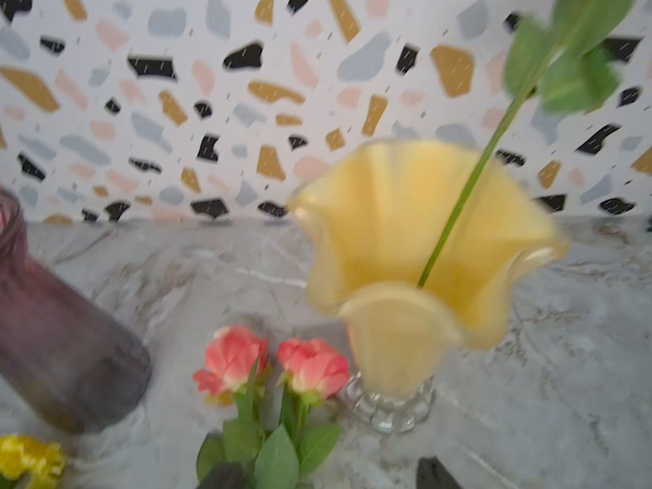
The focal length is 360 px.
Query: Which way, rightward or leftward in the camera's view, must the pale yellow wavy-rimmed vase be slid to knock into the yellow flower located at 11,456?
Result: Leftward
Query: If the yellow flower located at 11,456 were pushed to the right in the image, would it end up nearer the photo's centre?
Result: Yes
Query: If y increases upward from the bottom of the image, is the y of the yellow flower located at 11,456 minus the y of the pale yellow wavy-rimmed vase positive or negative?
Result: Negative
